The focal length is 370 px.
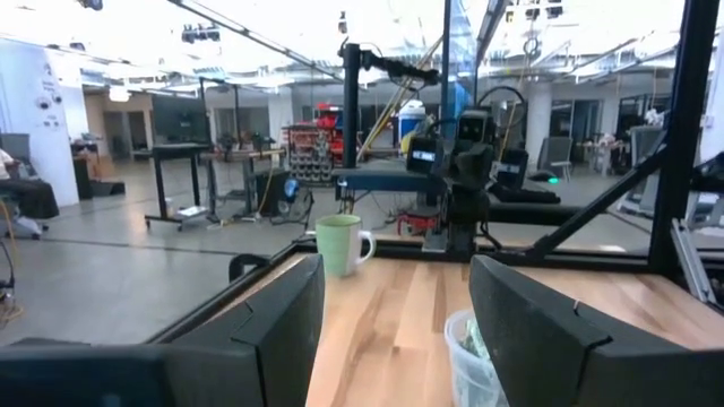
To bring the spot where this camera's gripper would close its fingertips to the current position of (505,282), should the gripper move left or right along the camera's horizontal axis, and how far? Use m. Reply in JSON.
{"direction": "right", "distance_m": 0.023}

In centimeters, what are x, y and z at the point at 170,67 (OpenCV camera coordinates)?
(-230.6, -166.4, 430.3)

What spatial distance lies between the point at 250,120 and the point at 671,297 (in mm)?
4570

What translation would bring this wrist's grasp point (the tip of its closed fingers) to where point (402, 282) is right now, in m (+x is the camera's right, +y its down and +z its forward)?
(0.044, 0.090, 0.431)

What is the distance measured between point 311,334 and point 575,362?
0.183 feet

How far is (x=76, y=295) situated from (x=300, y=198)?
84.43 inches

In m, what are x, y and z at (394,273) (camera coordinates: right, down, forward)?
(0.045, 0.101, 0.571)

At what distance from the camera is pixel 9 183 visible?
3298 mm

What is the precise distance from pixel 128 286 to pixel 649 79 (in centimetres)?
505.0

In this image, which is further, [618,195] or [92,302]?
[92,302]

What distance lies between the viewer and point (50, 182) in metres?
3.90

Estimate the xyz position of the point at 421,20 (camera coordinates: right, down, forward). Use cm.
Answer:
(60.8, -202.3, 394.6)

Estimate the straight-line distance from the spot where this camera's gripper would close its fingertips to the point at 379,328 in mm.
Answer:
345

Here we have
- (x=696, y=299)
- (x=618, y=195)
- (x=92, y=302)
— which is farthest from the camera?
(x=92, y=302)

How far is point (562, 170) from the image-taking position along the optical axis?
12.141ft

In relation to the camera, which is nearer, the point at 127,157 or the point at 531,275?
the point at 531,275

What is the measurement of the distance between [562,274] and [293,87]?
14.048 ft

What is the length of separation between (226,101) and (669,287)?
4.62 metres

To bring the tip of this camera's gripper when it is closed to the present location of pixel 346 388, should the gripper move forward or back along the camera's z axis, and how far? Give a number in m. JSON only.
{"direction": "forward", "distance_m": 0.232}

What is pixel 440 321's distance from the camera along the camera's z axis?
44.0cm

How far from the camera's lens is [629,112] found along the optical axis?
12.643 feet

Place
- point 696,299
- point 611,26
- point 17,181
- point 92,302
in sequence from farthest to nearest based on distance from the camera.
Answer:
1. point 611,26
2. point 17,181
3. point 92,302
4. point 696,299

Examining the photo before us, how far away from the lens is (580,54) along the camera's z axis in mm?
3818

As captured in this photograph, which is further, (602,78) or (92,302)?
(602,78)

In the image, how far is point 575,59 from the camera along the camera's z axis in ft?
12.60

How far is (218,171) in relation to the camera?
13.715 ft

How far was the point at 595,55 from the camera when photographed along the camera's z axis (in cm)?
380.0
